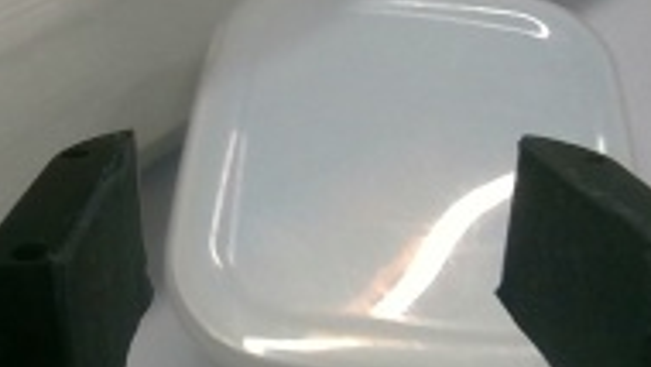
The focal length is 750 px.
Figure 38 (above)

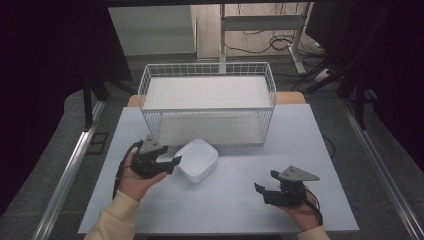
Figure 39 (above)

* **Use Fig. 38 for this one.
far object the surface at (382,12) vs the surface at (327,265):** the surface at (382,12)
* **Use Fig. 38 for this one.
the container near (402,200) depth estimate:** 0.182 m
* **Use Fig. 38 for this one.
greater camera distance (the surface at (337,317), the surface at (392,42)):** the surface at (392,42)
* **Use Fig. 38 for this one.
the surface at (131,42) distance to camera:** 0.273 m
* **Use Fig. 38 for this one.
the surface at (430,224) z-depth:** 0.179 m
